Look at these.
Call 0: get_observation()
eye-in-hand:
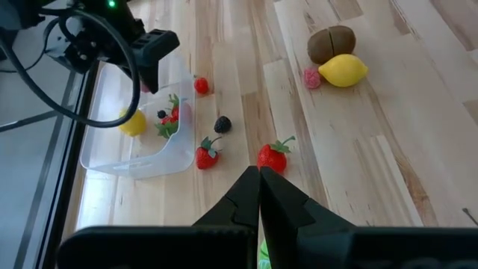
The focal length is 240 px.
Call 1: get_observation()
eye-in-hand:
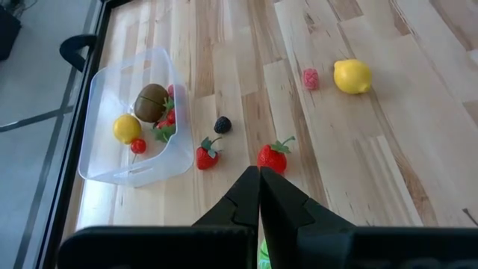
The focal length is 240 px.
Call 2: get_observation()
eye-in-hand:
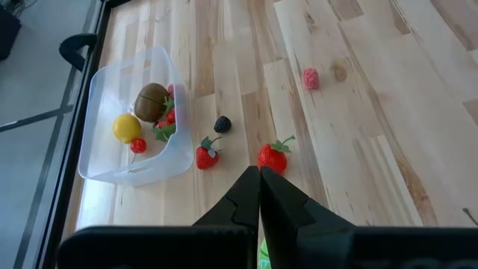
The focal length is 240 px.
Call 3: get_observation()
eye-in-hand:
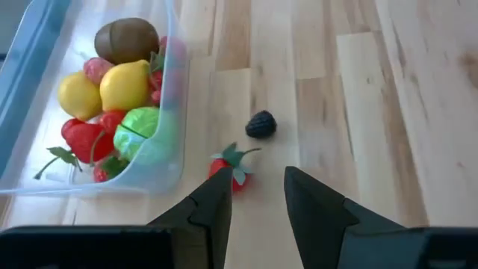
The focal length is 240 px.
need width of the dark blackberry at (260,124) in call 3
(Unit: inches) 0.9 inches
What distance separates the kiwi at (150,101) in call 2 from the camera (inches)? 15.4 inches
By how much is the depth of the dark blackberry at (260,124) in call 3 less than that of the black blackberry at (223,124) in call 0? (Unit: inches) 5.7 inches
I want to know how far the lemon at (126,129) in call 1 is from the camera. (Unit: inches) 15.0 inches
